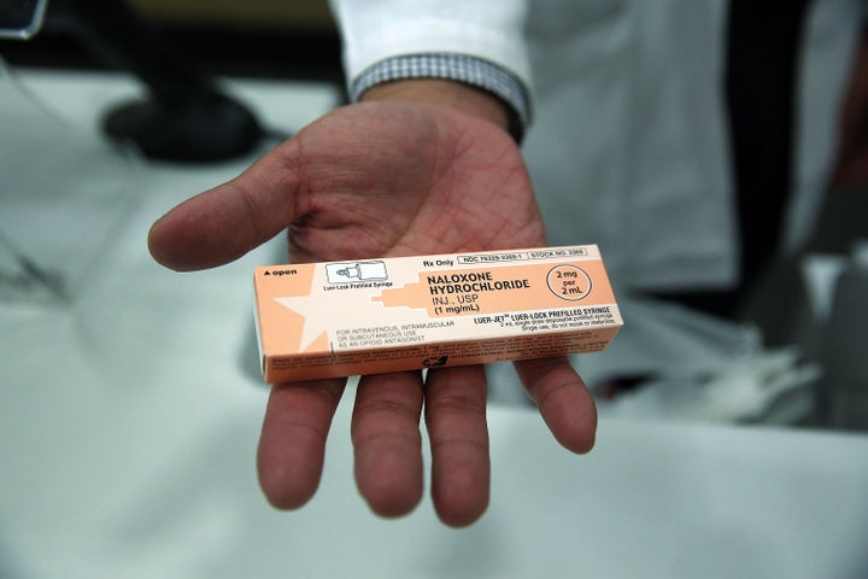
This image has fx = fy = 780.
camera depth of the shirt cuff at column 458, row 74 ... 342 millimeters
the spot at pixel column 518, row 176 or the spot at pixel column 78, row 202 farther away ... The spot at pixel column 78, row 202
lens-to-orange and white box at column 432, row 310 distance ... 287 millimeters
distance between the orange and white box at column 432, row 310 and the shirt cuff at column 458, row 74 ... 116 millimeters
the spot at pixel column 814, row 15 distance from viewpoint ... 411 millimeters
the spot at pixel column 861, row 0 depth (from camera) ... 416 millimeters
